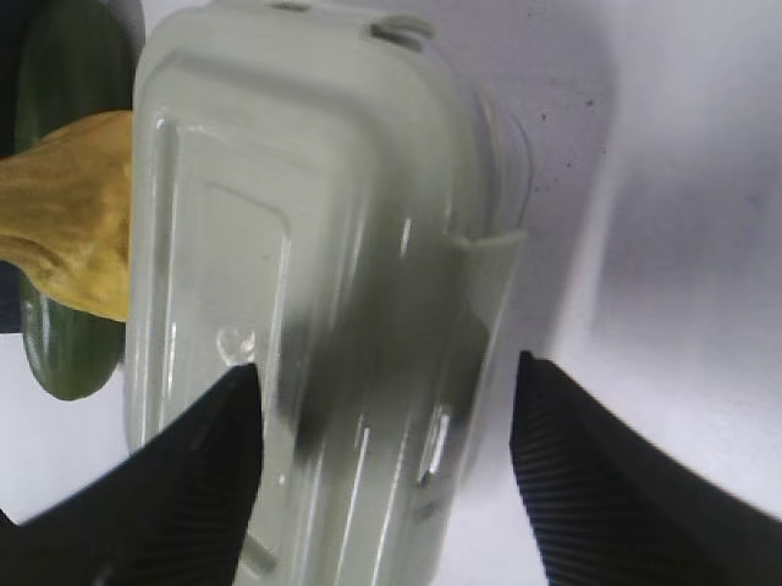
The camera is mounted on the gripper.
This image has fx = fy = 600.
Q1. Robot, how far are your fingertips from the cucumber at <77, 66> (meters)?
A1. About 0.20 m

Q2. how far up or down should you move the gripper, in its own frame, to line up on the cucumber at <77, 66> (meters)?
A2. Up: 0.05 m

